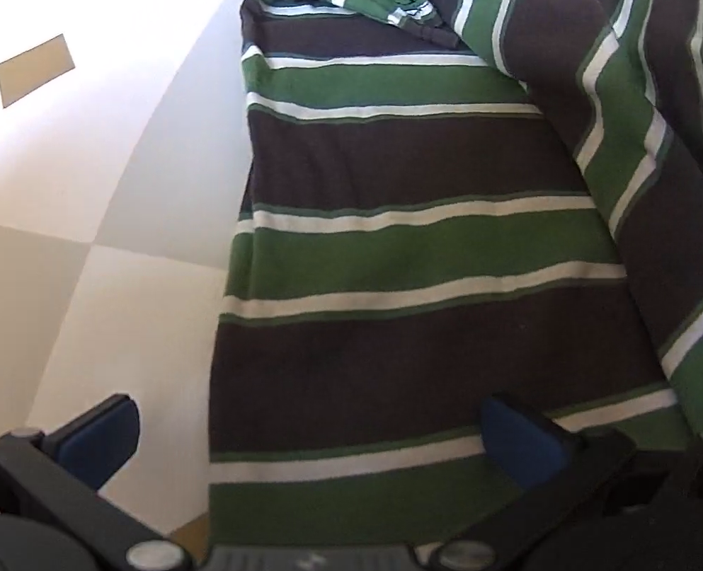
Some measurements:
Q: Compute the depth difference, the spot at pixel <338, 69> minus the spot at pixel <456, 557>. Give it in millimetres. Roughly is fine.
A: It's 157 millimeters farther away.
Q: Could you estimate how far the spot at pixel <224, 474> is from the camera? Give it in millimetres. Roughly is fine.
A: Its depth is about 148 millimeters.
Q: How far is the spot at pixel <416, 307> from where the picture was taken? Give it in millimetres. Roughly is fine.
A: The spot at pixel <416, 307> sits about 175 millimeters away.
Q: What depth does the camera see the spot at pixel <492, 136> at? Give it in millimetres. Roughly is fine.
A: The depth is 209 millimeters.
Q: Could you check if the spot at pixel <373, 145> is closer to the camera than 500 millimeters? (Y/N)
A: Y
